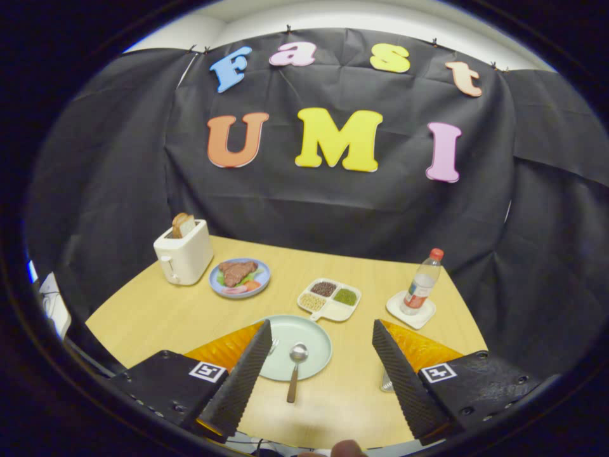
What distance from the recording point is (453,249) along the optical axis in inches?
30.10

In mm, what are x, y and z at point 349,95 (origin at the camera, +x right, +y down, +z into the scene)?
(154, -609, 630)

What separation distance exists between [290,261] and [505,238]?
1020 millimetres

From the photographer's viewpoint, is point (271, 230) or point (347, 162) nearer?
point (347, 162)

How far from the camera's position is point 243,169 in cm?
82.1

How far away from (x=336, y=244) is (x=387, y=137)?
0.552 meters

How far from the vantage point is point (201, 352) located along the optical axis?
3.21 inches

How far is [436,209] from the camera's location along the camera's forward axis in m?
0.731

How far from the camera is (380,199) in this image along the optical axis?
0.763 meters

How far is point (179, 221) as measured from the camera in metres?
0.539

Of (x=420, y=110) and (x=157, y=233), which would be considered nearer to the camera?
(x=420, y=110)

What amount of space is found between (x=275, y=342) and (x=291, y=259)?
0.405 meters

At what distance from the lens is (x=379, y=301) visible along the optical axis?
0.536 metres

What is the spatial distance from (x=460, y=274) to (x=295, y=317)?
879mm

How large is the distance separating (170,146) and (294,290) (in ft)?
3.238

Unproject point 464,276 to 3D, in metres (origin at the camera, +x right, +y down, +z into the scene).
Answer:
(0.815, 0.286, 0.785)

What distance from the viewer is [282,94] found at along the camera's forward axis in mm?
667

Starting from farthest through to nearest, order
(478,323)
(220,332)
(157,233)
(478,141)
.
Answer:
(157,233), (478,323), (478,141), (220,332)

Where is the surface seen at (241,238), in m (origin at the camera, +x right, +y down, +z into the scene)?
(-0.306, 0.056, 0.954)

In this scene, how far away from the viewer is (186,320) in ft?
1.373

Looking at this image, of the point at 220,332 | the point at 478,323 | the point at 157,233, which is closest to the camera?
the point at 220,332

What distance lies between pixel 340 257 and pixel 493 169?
86.4 cm

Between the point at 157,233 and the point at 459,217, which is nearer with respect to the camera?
the point at 459,217
